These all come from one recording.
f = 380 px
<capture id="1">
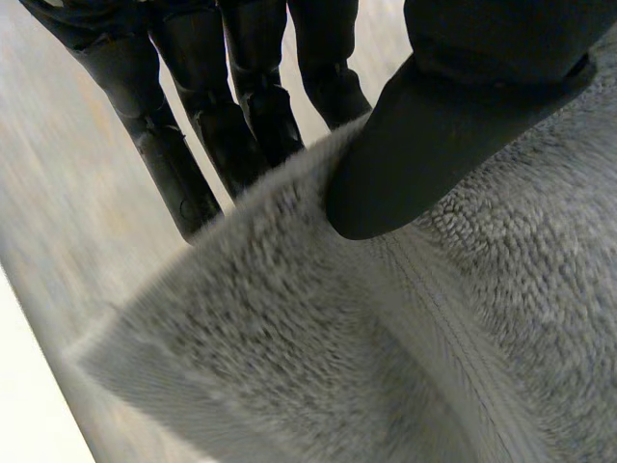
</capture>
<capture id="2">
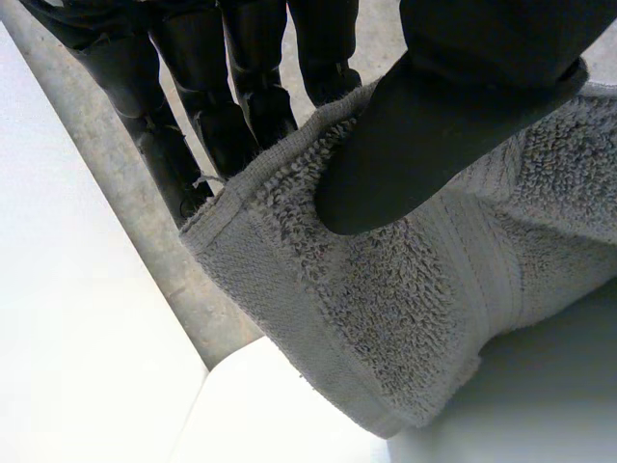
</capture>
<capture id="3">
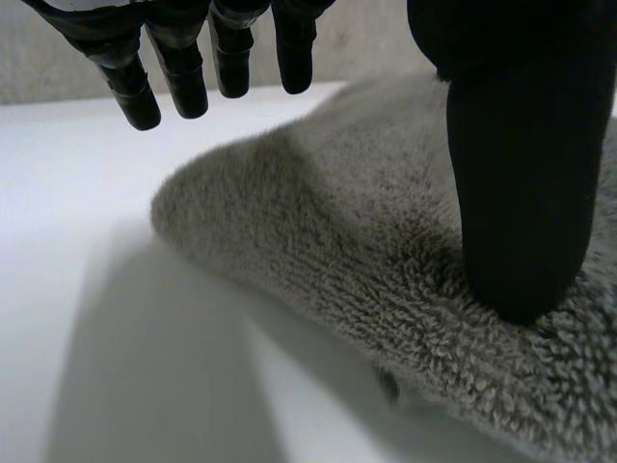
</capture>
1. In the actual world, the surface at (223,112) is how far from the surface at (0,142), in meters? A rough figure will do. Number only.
0.26
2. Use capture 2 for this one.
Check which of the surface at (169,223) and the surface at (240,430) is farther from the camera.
surface at (169,223)
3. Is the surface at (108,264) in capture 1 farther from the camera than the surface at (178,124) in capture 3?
yep
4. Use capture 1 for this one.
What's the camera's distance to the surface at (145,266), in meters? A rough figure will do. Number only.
0.60
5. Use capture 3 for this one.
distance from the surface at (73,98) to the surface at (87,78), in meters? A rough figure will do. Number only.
0.04
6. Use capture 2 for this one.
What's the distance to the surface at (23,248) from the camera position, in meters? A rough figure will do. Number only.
0.37
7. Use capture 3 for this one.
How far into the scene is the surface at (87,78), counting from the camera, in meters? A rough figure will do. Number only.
0.58
